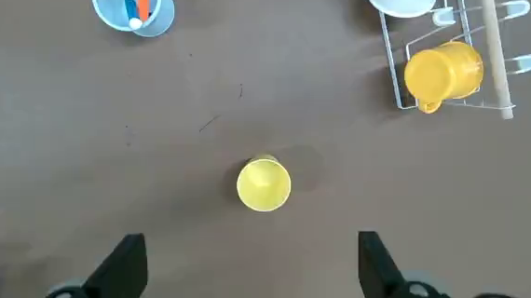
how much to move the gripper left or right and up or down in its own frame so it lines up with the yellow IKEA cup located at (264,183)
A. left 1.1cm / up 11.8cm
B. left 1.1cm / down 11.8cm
B

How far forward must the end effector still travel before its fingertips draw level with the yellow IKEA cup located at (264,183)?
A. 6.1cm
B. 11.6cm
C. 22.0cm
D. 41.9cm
D

